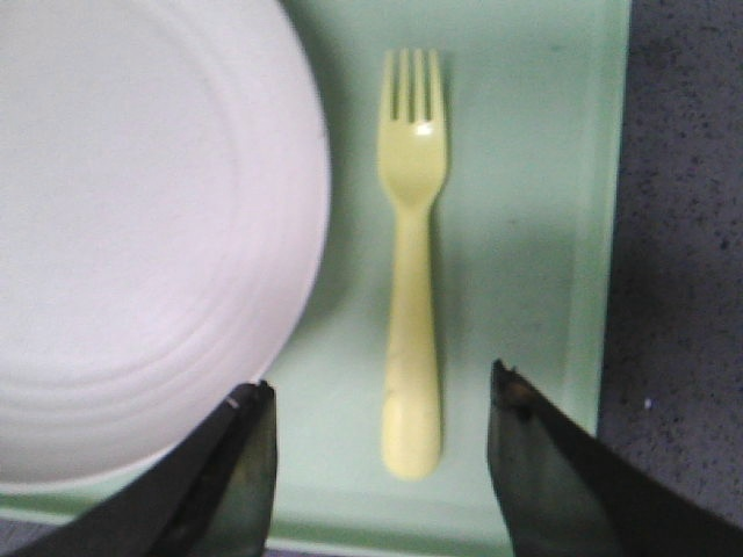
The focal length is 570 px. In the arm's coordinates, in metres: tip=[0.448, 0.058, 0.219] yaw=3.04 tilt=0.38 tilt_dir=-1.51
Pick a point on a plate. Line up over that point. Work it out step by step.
Plate: at (141, 232)
Going straight down, the gripper lands at: (397, 356)
Error right in the image ~ -0.095 m
Error up in the image ~ 0.049 m
Image right, in the arm's axes = (cos(yaw), sin(yaw)) = (cos(3.04), sin(3.04)) = (-0.995, 0.101)
Image up, in the arm's axes = (-sin(yaw), cos(yaw)) = (-0.101, -0.995)
Move = error right * image right + error up * image up = -0.095 * (-0.995, 0.101) + 0.049 * (-0.101, -0.995) = (0.090, -0.058) m
Goal = tip + move = (0.448, 0.058) + (0.090, -0.058) = (0.538, 0.000) m
Length of the move = sqrt(0.090**2 + (-0.058)**2) = 0.107 m
Lined up already (within 0.02 m)? 0.107 >= 0.02, so no
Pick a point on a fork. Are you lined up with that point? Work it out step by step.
Fork: at (412, 267)
Going straight down, the gripper lands at: (397, 356)
Error right in the image ~ 0.007 m
Error up in the image ~ 0.033 m
Image right, in the arm's axes = (cos(yaw), sin(yaw)) = (cos(3.04), sin(3.04)) = (-0.995, 0.101)
Image up, in the arm's axes = (-sin(yaw), cos(yaw)) = (-0.101, -0.995)
Move = error right * image right + error up * image up = 0.007 * (-0.995, 0.101) + 0.033 * (-0.101, -0.995) = (-0.010, -0.032) m
Goal = tip + move = (0.448, 0.058) + (-0.010, -0.032) = (0.438, 0.026) m
Length of the move = sqrt((-0.010)**2 + (-0.032)**2) = 0.034 m
Lined up (within 0.02 m)? 0.034 >= 0.02, so no
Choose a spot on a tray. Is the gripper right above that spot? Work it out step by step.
Tray: at (523, 174)
Going straight down, the gripper lands at: (397, 356)
Error right in the image ~ 0.048 m
Error up in the image ~ 0.065 m
Image right, in the arm's axes = (cos(yaw), sin(yaw)) = (cos(3.04), sin(3.04)) = (-0.995, 0.101)
Image up, in the arm's axes = (-sin(yaw), cos(yaw)) = (-0.101, -0.995)
Move = error right * image right + error up * image up = 0.048 * (-0.995, 0.101) + 0.065 * (-0.101, -0.995) = (-0.054, -0.060) m
Goal = tip + move = (0.448, 0.058) + (-0.054, -0.060) = (0.394, -0.002) m
Length of the move = sqrt((-0.054)**2 + (-0.060)**2) = 0.081 m
Lined up (within 0.02 m)? 0.081 >= 0.02, so no
